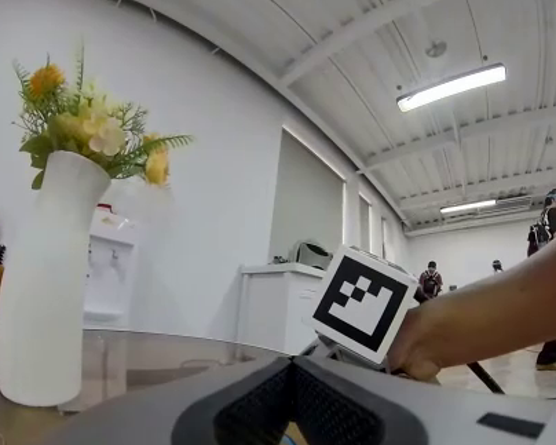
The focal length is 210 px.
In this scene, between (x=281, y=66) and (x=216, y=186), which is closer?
(x=216, y=186)

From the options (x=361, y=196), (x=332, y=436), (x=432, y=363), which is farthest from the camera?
(x=361, y=196)

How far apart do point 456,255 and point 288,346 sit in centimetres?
511.5

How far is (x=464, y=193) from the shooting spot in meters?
3.340

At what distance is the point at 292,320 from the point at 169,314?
0.741 metres

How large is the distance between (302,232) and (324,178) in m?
1.024

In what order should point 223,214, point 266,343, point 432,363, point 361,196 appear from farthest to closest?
point 361,196, point 223,214, point 266,343, point 432,363

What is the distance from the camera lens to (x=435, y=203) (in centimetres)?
381.5

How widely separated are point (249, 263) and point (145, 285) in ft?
2.533

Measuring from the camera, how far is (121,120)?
0.207m

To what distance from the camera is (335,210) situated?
2919mm

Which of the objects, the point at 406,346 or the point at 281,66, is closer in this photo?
the point at 406,346

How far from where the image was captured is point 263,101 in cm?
215.9

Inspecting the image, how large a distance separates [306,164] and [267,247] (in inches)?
54.01

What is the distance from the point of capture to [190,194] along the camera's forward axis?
4.565 feet

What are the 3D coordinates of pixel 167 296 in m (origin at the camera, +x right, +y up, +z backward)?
(-0.672, -0.430, -1.120)

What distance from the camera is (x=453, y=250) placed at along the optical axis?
404.8 centimetres

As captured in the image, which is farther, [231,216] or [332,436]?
[231,216]

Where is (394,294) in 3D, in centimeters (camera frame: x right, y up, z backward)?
(7.9, -4.7, -12.4)

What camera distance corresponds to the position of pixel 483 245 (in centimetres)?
357.8

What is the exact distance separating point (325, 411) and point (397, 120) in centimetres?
332.8

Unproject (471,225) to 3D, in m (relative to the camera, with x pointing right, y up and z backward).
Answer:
(4.584, 0.084, -3.846)

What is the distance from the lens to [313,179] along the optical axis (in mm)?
2675
